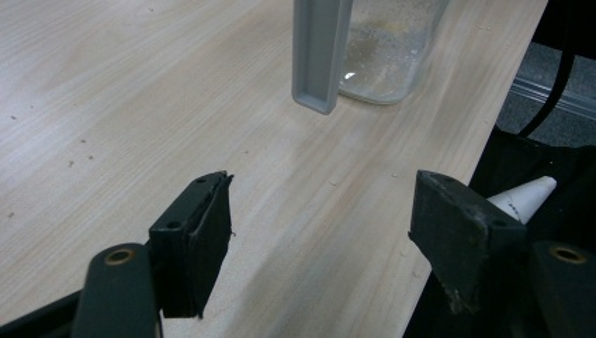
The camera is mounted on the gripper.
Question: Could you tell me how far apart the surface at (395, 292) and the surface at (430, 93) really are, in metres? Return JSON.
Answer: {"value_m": 0.124}

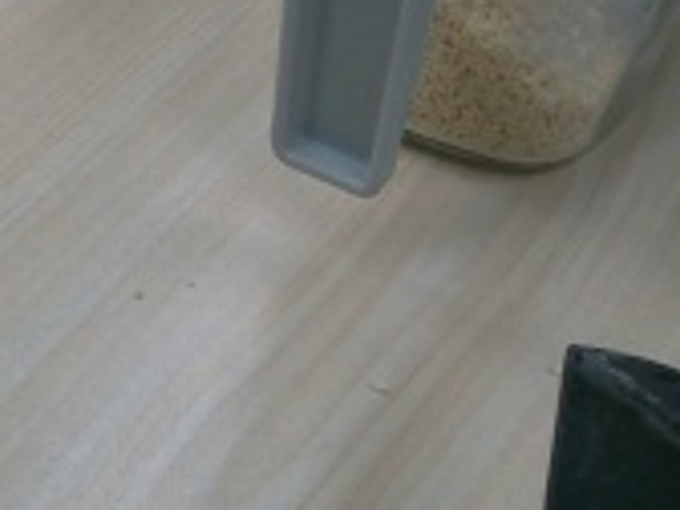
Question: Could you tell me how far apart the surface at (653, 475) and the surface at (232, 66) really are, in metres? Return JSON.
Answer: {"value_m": 0.154}

